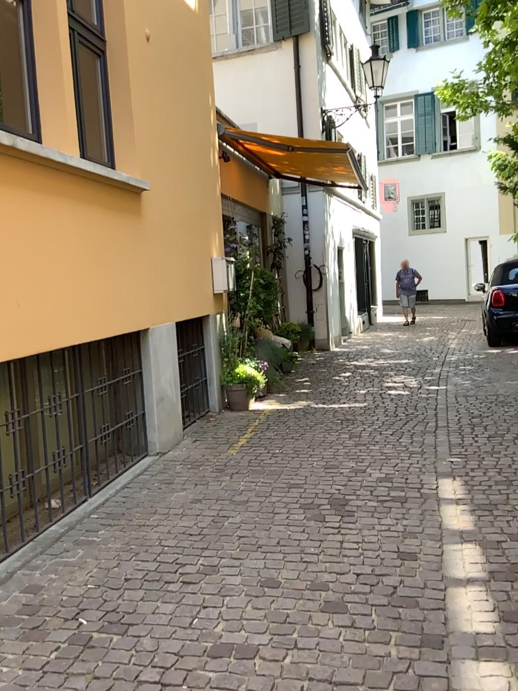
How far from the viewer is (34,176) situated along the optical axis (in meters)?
4.03

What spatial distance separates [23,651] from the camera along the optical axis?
2860 millimetres

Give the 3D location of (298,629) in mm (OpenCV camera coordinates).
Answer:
(151, 1086, 2979)

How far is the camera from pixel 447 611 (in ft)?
10.2

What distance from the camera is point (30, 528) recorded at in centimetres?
412

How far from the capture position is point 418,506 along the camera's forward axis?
4393 mm

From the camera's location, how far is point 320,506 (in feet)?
14.7

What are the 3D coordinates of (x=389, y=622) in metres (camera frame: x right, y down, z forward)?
(0.50, 1.07, 3.02)

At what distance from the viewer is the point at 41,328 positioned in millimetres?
4039

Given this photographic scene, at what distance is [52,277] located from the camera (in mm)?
4203

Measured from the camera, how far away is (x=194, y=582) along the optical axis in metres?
3.44
